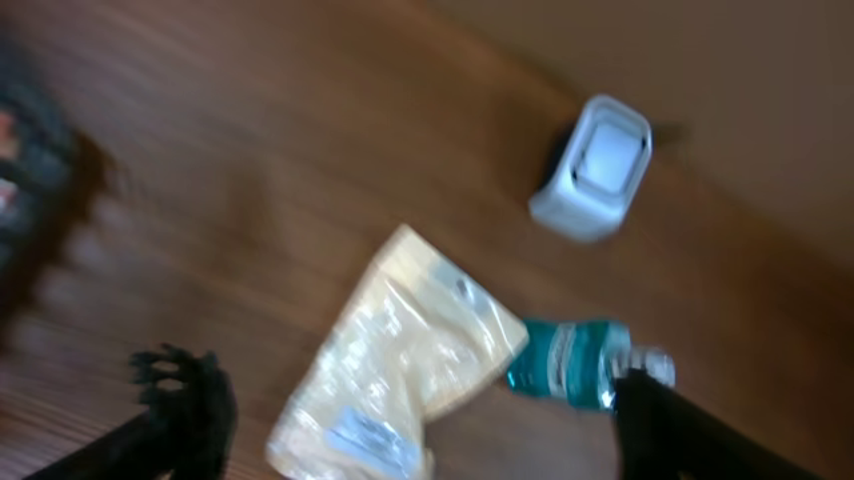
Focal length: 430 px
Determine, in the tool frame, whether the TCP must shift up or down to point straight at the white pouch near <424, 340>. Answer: Down.
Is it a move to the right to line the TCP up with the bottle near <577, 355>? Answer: Yes.
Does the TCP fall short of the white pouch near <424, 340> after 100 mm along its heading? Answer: Yes.
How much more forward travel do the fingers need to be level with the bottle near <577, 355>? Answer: 202 mm.
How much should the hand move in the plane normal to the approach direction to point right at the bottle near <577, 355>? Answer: Right by 120 mm, down by 164 mm.
